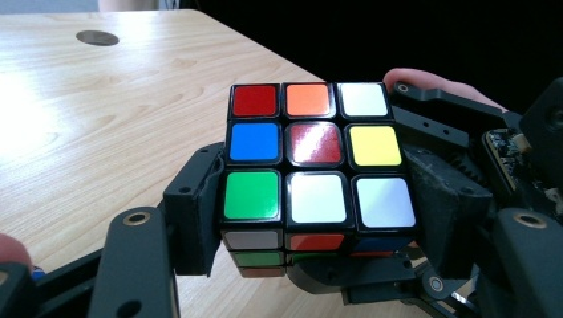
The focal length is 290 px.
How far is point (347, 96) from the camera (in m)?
0.101
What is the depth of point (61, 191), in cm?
20.5
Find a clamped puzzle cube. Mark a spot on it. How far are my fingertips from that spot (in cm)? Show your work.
Where the fingertips would meet: pixel (306, 164), depth ~ 11.2 cm
Clamped puzzle cube: pixel (315, 191), depth ~ 8.3 cm
Forward = object depth - fingertip depth = 8.3 - 11.2 = -2.9 cm
Right of the fingertips ~ 0.0 cm
Down from the fingertips ~ 0.7 cm
Straight-line distance = sqrt(forward**2 + right**2 + down**2) = sqrt((-2.9)**2 + 0.0**2 + 0.7**2) = 3.0 cm
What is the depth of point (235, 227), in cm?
7.9
